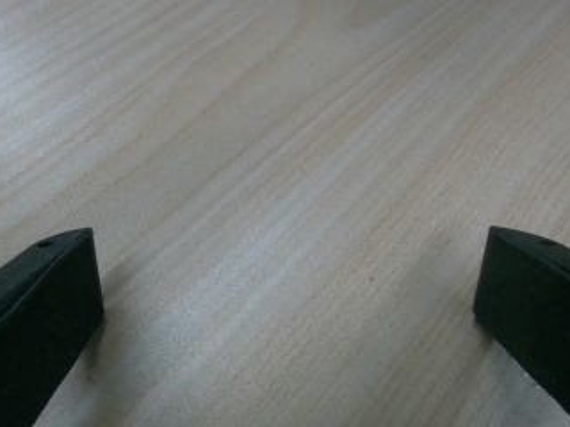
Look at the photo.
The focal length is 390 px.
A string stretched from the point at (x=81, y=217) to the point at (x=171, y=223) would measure 3.1 centimetres.
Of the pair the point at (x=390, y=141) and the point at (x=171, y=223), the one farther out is the point at (x=390, y=141).
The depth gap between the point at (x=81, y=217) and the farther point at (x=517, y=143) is 2.9 centimetres.
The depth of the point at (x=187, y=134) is 14.3 centimetres.
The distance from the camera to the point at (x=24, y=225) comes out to 12.2 centimetres.
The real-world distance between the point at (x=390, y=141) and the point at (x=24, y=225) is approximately 13.3 centimetres.
